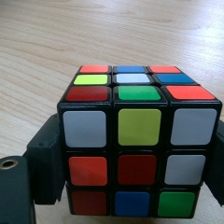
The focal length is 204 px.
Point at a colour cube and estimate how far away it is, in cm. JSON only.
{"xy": [136, 144], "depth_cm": 7.2}
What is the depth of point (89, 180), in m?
0.078
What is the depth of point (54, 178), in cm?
6.8
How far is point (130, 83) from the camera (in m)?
0.083
